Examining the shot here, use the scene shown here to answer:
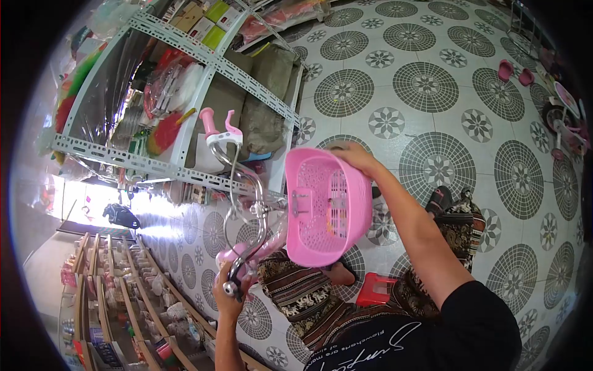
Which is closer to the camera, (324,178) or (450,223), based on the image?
(450,223)

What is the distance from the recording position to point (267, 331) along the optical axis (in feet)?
3.330

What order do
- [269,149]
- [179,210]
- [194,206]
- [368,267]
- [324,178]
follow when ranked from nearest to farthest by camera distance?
[324,178] < [368,267] < [269,149] < [194,206] < [179,210]

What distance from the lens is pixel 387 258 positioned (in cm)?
76.1

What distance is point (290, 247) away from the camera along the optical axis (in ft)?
1.477

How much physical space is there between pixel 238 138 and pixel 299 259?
30.4 cm

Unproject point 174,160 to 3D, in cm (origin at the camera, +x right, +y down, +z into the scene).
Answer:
(-45.1, -13.0, 52.7)

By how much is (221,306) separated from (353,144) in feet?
1.646

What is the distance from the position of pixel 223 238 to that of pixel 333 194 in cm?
115.4

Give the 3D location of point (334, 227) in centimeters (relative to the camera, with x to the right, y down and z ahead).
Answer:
(8.1, 8.1, 53.6)

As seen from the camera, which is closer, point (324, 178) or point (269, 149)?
point (324, 178)

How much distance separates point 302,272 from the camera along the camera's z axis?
0.523 m

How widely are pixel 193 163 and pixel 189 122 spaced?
23.4cm

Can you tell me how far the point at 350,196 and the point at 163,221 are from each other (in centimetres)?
291.7

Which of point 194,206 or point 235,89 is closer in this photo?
point 235,89

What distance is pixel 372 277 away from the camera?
73.1 centimetres

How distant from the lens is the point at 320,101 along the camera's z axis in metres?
1.074

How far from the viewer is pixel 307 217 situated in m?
0.505

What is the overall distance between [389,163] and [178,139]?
2.935ft

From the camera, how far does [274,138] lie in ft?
3.214

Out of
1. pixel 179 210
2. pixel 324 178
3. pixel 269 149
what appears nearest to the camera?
pixel 324 178

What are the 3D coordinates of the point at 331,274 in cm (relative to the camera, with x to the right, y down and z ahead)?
(11.0, 33.1, 78.0)

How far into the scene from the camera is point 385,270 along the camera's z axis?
74.9 centimetres
